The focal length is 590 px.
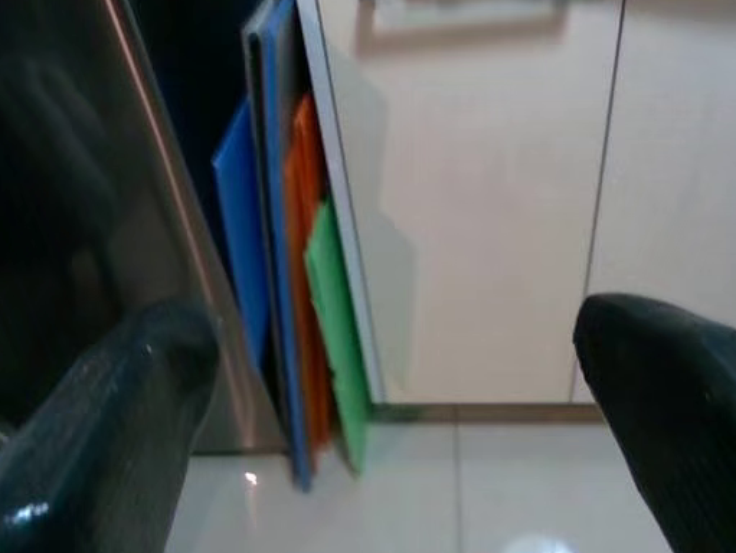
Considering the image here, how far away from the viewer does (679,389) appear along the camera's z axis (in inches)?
3.00

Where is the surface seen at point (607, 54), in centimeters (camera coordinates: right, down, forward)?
(23.1, -21.5, 56.4)

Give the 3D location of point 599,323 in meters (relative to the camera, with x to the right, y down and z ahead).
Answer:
(0.038, 0.008, 0.098)

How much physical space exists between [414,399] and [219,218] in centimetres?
46.9

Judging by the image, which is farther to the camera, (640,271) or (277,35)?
(640,271)

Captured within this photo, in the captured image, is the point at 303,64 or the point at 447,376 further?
the point at 447,376

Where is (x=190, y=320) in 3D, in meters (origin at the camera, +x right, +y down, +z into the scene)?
(-0.028, 0.007, 0.093)

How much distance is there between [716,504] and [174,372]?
69 mm

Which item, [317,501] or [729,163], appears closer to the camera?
[729,163]

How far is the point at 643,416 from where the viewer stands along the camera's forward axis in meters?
0.085

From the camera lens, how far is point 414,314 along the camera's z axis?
0.830m

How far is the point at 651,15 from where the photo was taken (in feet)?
1.756

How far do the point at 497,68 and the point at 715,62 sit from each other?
202mm

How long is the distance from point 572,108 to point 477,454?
547 millimetres

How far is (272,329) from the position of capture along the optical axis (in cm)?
75.1

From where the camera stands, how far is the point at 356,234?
0.750m

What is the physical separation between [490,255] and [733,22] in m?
0.345

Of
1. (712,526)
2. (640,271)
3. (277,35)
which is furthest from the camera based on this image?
(640,271)

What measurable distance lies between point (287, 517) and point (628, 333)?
86.4cm

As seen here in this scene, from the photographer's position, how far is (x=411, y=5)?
553mm

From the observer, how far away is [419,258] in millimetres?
760

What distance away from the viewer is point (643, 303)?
9.1 centimetres

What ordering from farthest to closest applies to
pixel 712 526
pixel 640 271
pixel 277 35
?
pixel 640 271
pixel 277 35
pixel 712 526
